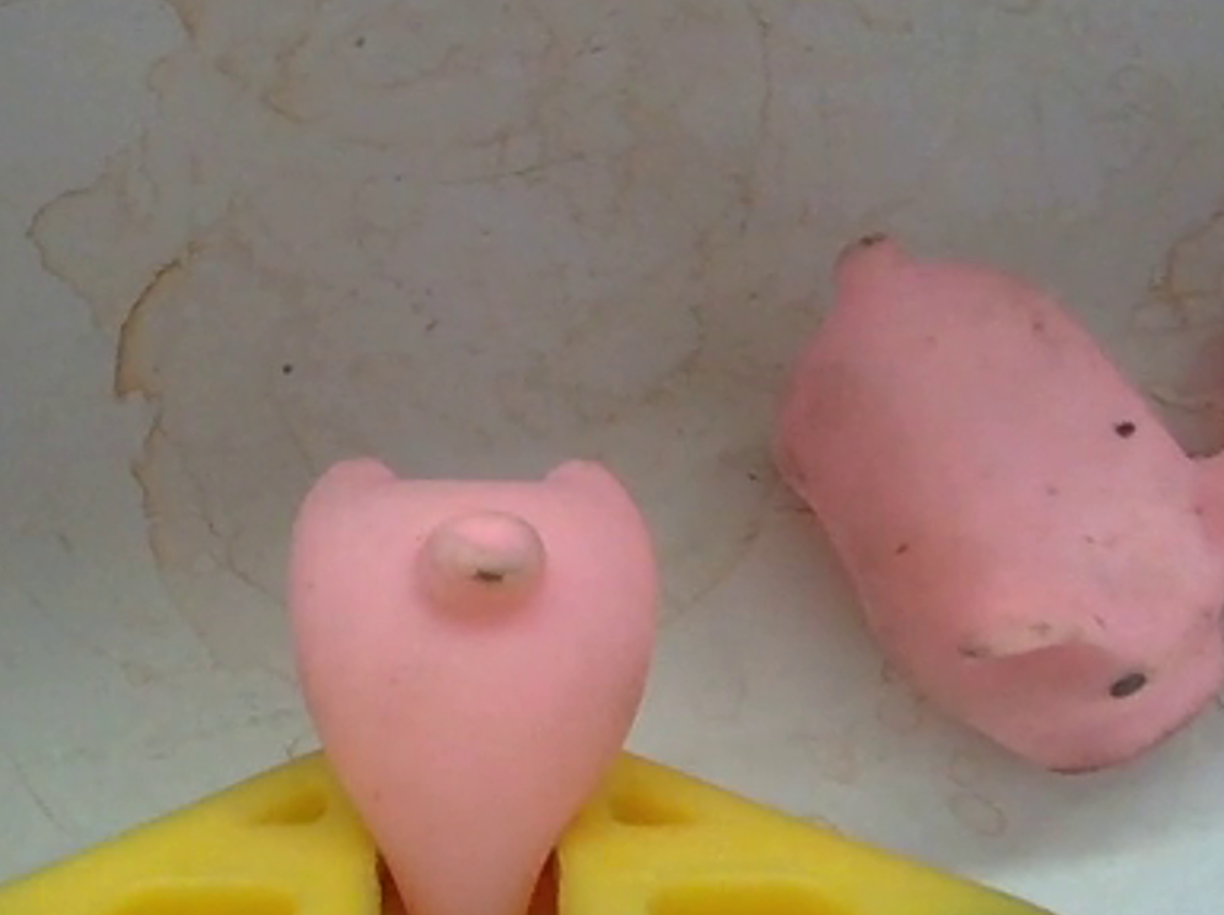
Q: Does the pink pig at (x=1038, y=554) have a width larger than 0.72 inches?
A: Yep
